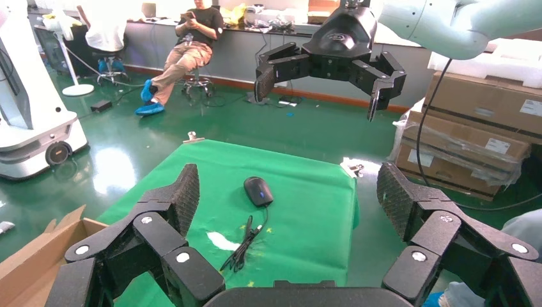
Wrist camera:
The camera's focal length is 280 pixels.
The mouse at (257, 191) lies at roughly 0.76 metres from the camera.
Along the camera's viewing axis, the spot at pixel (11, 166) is 1.69 metres out.
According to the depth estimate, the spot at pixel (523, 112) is 1.46 metres from the camera.
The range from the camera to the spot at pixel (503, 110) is 1.50 metres.
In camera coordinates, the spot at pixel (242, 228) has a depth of 0.67 metres.
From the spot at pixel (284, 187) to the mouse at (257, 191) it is 0.09 metres.
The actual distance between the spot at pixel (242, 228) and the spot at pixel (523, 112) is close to 1.66 metres.
